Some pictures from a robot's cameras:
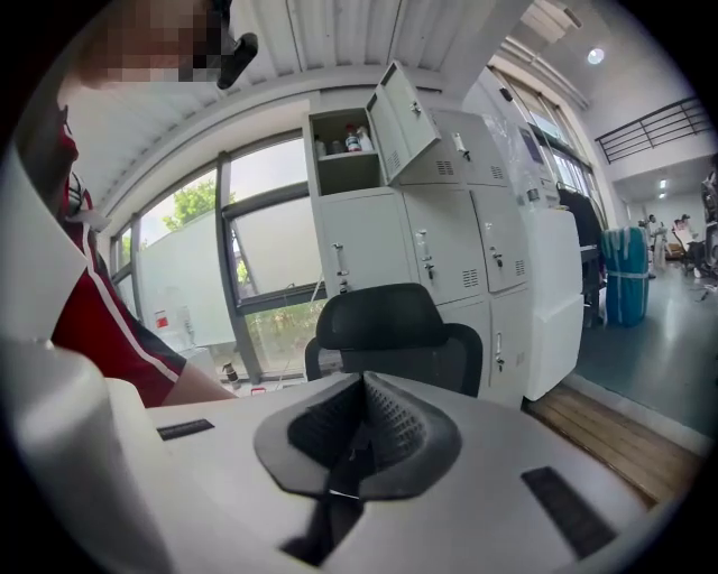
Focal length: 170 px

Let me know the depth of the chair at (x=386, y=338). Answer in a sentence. The picture puts the chair at (x=386, y=338) at a depth of 18.0in.
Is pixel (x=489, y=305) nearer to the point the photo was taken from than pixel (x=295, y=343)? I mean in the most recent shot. Yep
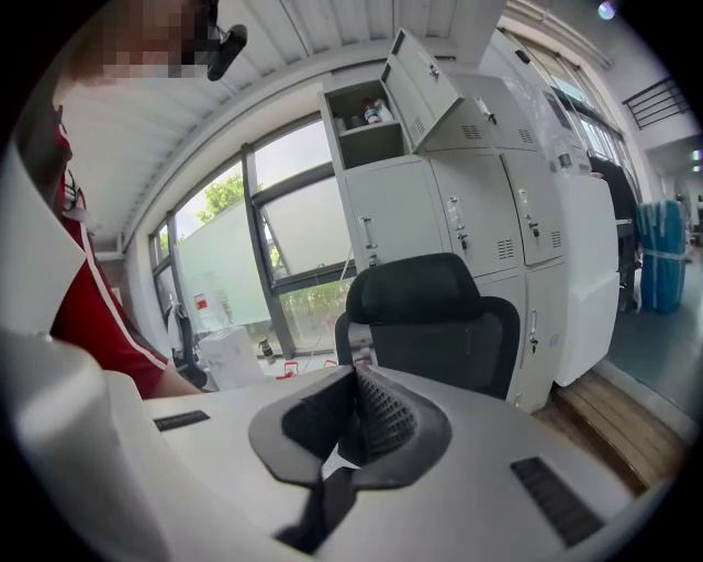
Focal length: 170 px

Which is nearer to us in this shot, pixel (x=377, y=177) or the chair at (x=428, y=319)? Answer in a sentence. Of the chair at (x=428, y=319) and pixel (x=377, y=177), the one nearer the lens is the chair at (x=428, y=319).
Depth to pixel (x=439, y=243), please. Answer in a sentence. The estimated depth of pixel (x=439, y=243) from the camera is 19.7in.
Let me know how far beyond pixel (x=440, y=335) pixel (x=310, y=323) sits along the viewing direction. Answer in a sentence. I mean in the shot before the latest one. The front-to-back separation from pixel (x=440, y=335) back to pixel (x=310, y=323) is 38.3in.
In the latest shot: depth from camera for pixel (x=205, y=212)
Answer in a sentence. In camera coordinates, pixel (x=205, y=212) has a depth of 60.3in.
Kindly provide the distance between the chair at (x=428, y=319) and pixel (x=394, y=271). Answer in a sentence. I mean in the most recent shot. Taking depth into account, the chair at (x=428, y=319) and pixel (x=394, y=271) are 6.3in apart.
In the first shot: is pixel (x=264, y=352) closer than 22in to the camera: Nope
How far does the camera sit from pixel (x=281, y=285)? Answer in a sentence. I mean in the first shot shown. The camera sees pixel (x=281, y=285) at a depth of 54.6in.
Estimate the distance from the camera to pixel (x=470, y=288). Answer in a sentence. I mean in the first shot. From where the picture was taken, pixel (x=470, y=288) is about 23.4in away.
